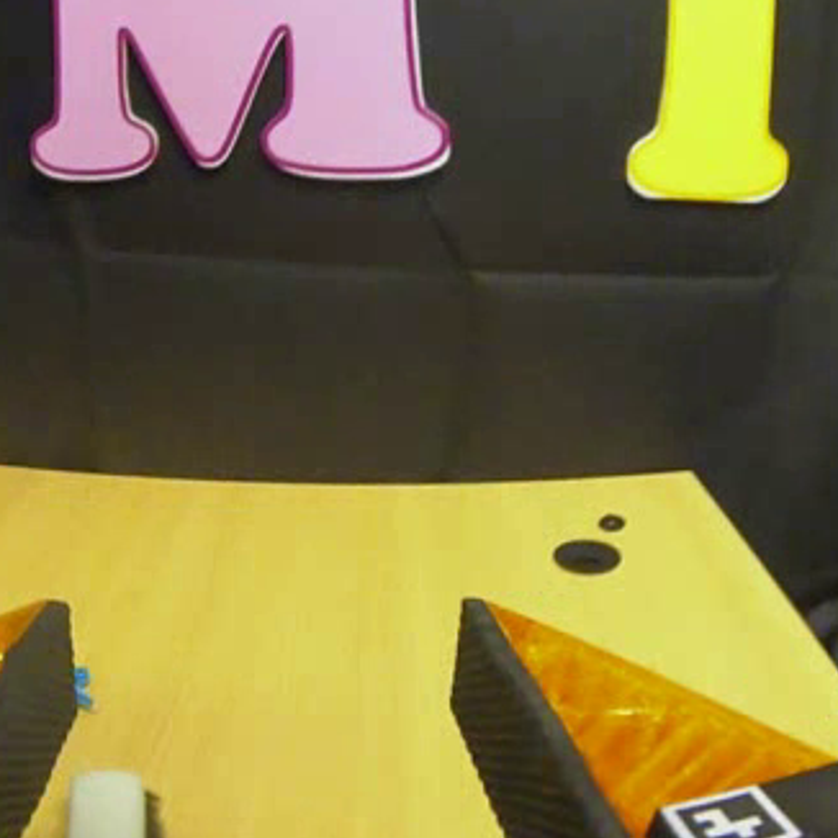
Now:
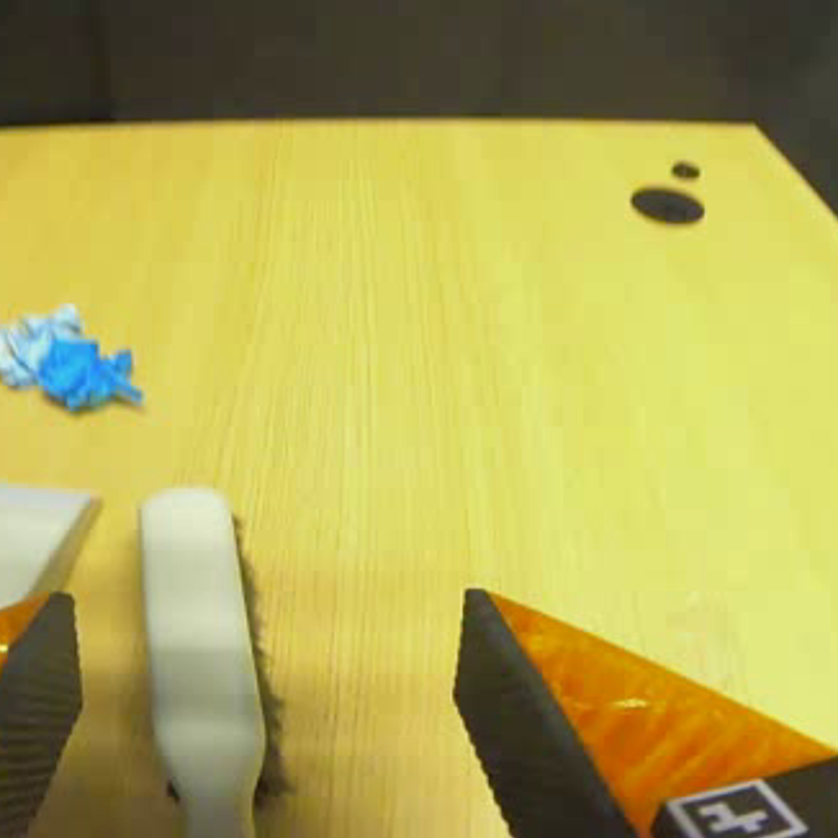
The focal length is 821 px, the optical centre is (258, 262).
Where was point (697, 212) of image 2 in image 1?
[615, 560]
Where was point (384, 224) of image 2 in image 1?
[322, 578]
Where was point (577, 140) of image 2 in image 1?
[513, 498]
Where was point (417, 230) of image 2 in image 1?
[350, 583]
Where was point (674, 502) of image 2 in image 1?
hidden
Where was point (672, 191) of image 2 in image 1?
[594, 543]
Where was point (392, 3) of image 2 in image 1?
[347, 376]
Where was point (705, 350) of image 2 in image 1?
hidden
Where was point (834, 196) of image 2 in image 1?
[774, 515]
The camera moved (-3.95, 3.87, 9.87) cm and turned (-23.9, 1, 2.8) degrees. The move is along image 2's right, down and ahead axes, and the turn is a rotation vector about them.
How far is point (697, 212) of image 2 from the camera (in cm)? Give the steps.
In image 1: (615, 560)
Lens distortion: too large to triangulate
Depth: about 53.5 cm
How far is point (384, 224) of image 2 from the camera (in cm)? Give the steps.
In image 1: (322, 578)
Lens distortion: too large to triangulate
Depth: about 54.5 cm
